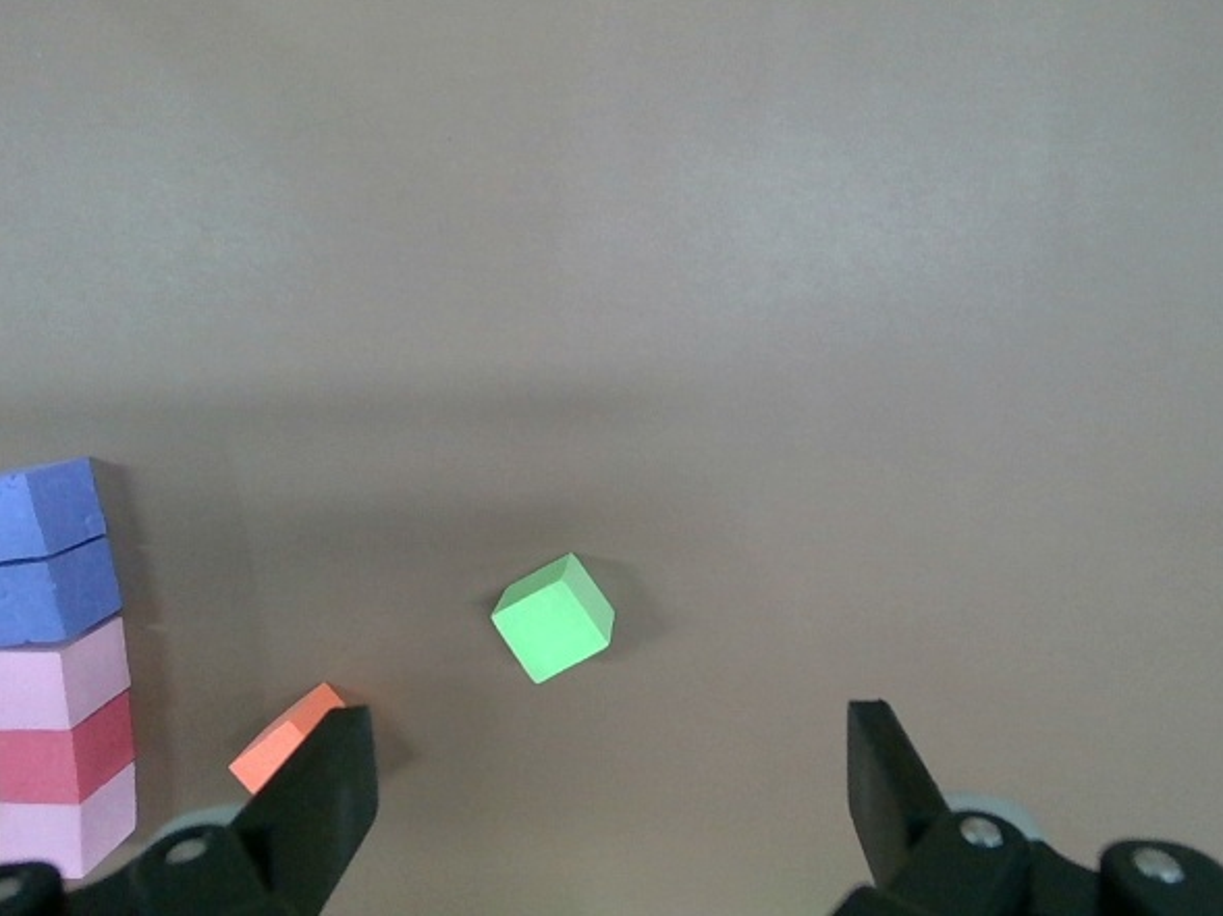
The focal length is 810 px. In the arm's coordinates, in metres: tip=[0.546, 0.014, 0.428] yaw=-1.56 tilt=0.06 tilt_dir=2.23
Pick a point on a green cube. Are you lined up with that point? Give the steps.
Green cube: at (553, 615)
Where the gripper would land: (673, 413)
Offset right in the image: about -0.083 m
Offset up in the image: about -0.132 m
Image right, in the arm's axes = (cos(yaw), sin(yaw)) = (cos(-1.56), sin(-1.56)) = (0.011, -1.000)
Image up, in the arm's axes = (-sin(yaw), cos(yaw)) = (1.000, 0.011)
Move = offset right * image right + offset up * image up = -0.083 * (0.011, -1.000) + (-0.132) * (1.000, 0.011) = (-0.133, 0.082) m
New position = tip + move = (0.546, 0.014) + (-0.133, 0.082) = (0.413, 0.096) m
Length of the move = sqrt((-0.133)^2 + 0.082^2) = 0.156 m
Lined up (within 0.02 m)? 0.156 >= 0.02, so no
